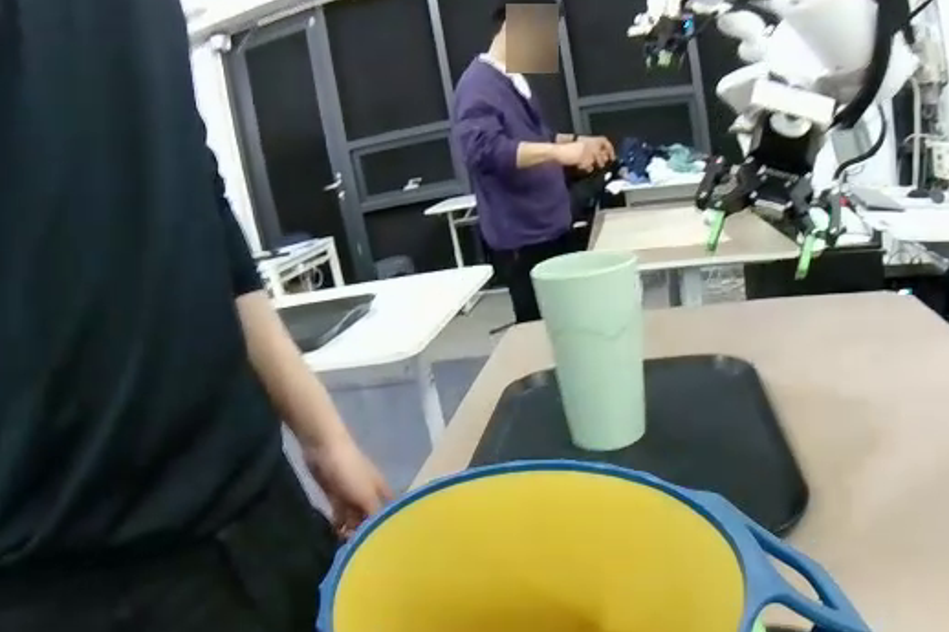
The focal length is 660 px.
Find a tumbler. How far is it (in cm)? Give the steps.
Position in the image: (596, 347)
Opposite edges: (581, 251), (617, 449)
Size in the image = sqrt((617 - 581)**2 + (449 - 251)**2) = 201 px
Physical size ~ 17.5 cm
Distance from the camera = focal length * physical size / size in the image = 660 * 17.5 / 201 = 57.5 cm
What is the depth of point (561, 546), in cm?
13.8
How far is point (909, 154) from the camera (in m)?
4.175
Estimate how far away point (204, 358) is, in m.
0.371
